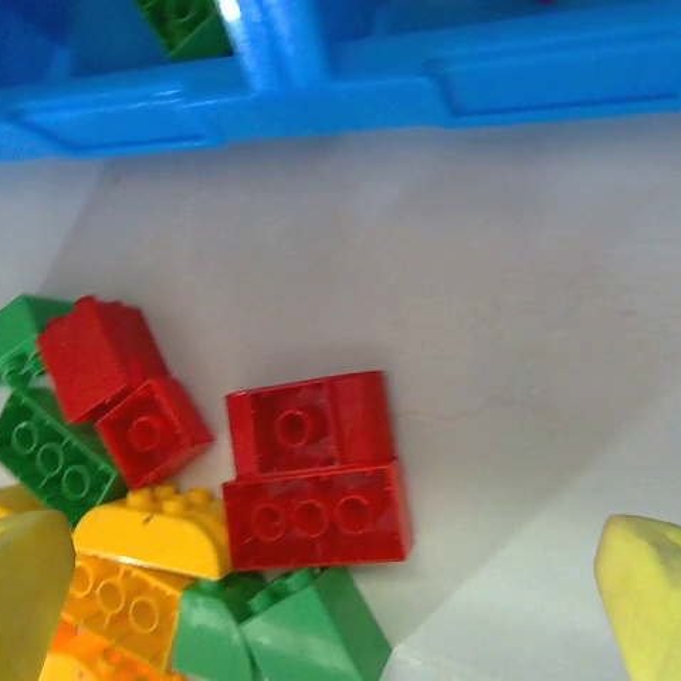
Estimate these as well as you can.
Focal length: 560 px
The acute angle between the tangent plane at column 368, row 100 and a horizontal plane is 90 degrees.
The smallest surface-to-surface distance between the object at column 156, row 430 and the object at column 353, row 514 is 2 cm.
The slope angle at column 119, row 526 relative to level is 2 degrees.
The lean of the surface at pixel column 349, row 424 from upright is 77 degrees.
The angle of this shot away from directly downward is 17 degrees.
